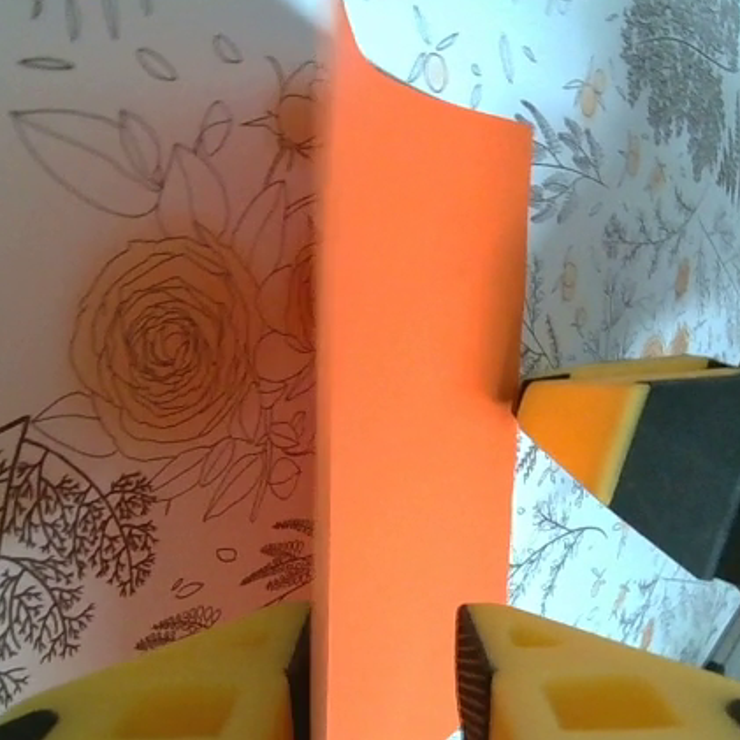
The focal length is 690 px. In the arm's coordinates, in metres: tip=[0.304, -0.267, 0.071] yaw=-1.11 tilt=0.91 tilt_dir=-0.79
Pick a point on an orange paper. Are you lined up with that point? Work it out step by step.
Orange paper: pixel (426, 183)
Spot straight below the gripper: (158, 530)
Error right in the image ≈ 0.078 m
Error up in the image ≈ 0.066 m
Image right, in the arm's axes = (cos(yaw), sin(yaw)) = (cos(-1.11), sin(-1.11)) = (0.445, -0.896)
Image up, in the arm's axes = (-sin(yaw), cos(yaw)) = (0.896, 0.445)
Move = error right × image right + error up × image up = 0.078 × (0.445, -0.896) + 0.066 × (0.896, 0.445) = (0.094, -0.041) m
Goal = tip + move = (0.304, -0.267) + (0.094, -0.041) = (0.398, -0.308) m
Distance to move = √(0.094² + (-0.041)²) = 0.103 m
Lined up (within 0.02 m)? 0.103 ≥ 0.02, so no
